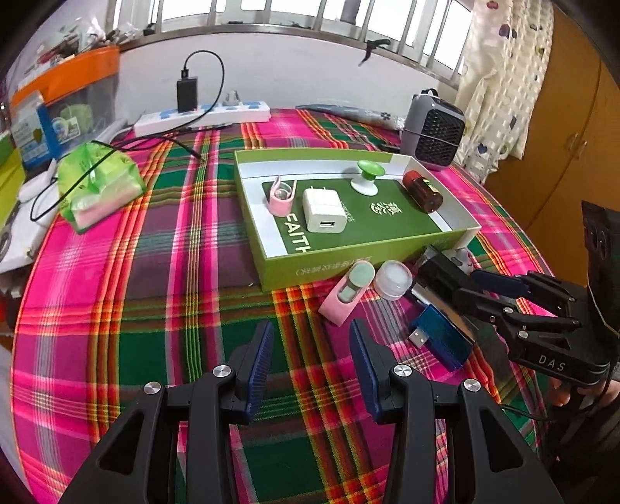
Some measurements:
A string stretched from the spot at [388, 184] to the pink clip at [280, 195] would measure 6.0 inches.
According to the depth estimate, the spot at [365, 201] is 9.8 inches from the camera.
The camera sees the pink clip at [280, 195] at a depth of 8.5 inches.
